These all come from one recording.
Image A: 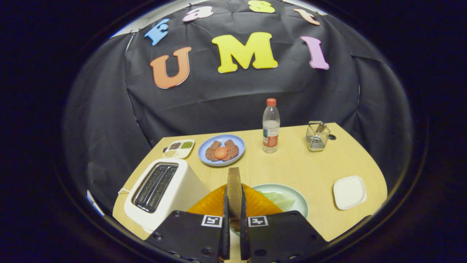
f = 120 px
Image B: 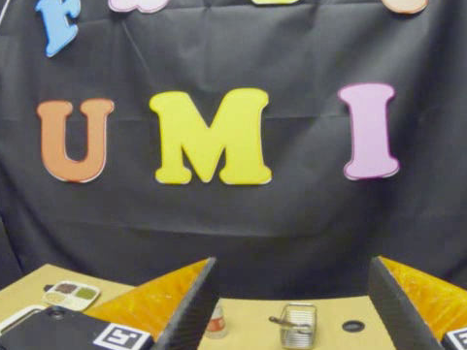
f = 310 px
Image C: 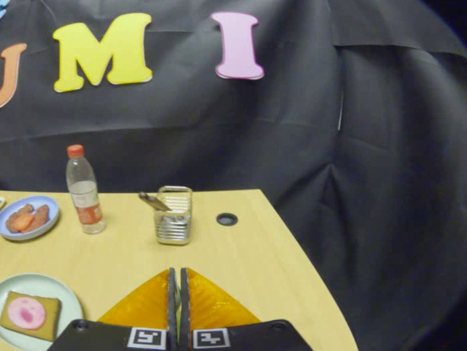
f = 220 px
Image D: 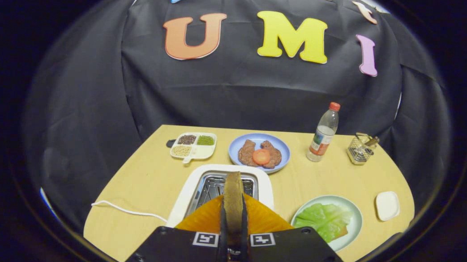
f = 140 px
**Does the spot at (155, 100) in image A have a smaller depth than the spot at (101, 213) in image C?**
No.

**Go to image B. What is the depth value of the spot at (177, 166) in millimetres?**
951 millimetres.

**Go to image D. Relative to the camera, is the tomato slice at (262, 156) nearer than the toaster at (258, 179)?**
No.

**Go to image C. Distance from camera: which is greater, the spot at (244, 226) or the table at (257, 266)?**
The spot at (244, 226).

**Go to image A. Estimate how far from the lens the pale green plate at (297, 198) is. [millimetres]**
233 millimetres.

